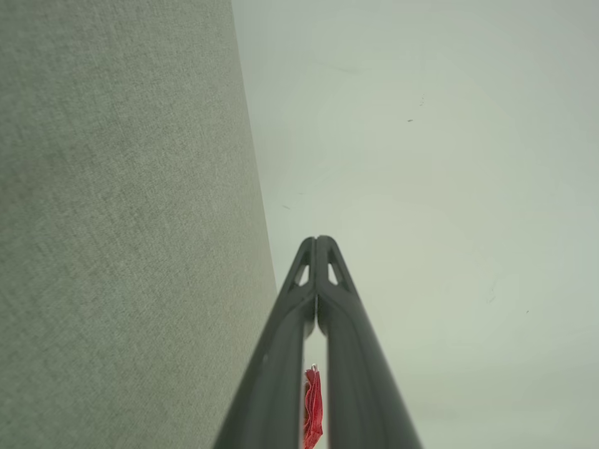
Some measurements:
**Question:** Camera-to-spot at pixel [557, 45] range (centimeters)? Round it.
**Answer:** roughly 36 centimetres

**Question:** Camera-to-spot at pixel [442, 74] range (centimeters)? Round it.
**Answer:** roughly 40 centimetres

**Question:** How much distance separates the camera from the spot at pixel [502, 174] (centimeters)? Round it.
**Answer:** roughly 41 centimetres

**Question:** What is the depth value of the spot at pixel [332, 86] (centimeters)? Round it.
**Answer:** roughly 43 centimetres

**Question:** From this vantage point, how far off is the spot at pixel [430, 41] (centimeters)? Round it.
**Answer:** roughly 39 centimetres

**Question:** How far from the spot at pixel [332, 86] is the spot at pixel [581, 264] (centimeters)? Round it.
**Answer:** roughly 47 centimetres

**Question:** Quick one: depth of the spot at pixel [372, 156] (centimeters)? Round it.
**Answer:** roughly 44 centimetres

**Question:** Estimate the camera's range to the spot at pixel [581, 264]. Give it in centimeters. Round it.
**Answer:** roughly 44 centimetres

